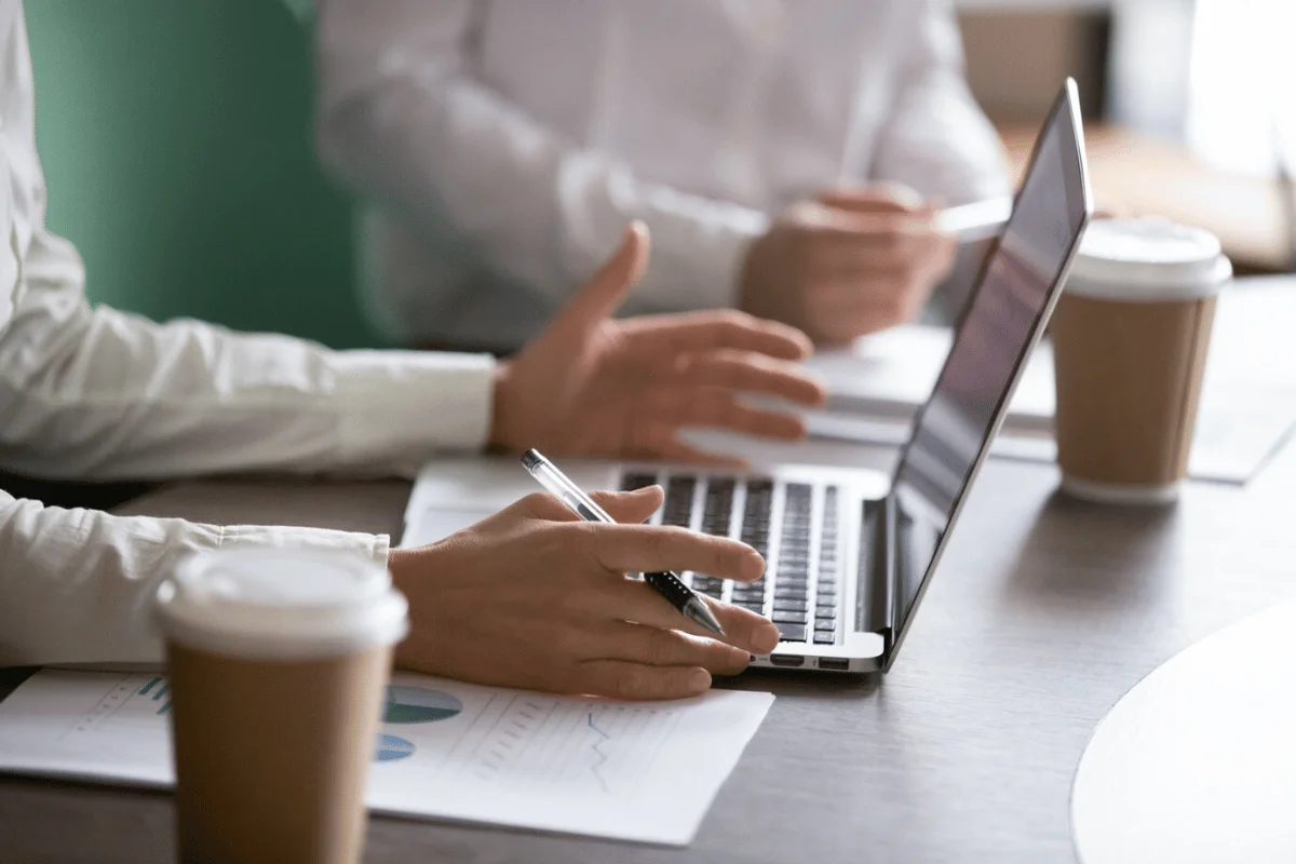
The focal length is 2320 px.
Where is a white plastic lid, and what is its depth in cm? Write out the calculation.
Pixel: (280, 604)
Opposite edges: (158, 602), (407, 606)
Apparent span = √((407 − 158)² + (606 − 602)²) = 249 px
Real span ≈ 8.1 cm
Depth = focal length × real span / apparent span = 2320 × 8.1 / 249 = 75.5 cm
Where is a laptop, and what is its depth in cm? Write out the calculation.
Pixel: (850, 514)
Opposite edges: (404, 540), (1089, 214)
Apparent span = √((1089 − 404)² + (540 − 214)²) = 759 px
Real span ≈ 36.1 cm
Depth = focal length × real span / apparent span = 2320 × 36.1 / 759 = 110.3 cm
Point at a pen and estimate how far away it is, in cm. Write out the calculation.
Pixel: (601, 514)
Opposite edges: (525, 453), (721, 634)
Apparent span = √((721 − 525)² + (634 − 453)²) = 267 px
Real span ≈ 11.7 cm
Depth = focal length × real span / apparent span = 2320 × 11.7 / 267 = 101.7 cm
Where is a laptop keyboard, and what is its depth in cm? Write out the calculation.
Pixel: (753, 526)
Opposite edges: (634, 472), (838, 609)
Apparent span = √((838 − 634)² + (609 − 472)²) = 246 px
Real span ≈ 11.9 cm
Depth = focal length × real span / apparent span = 2320 × 11.9 / 246 = 112.2 cm
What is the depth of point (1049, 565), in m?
1.122
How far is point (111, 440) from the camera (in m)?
1.204
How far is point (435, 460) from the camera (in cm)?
124.0
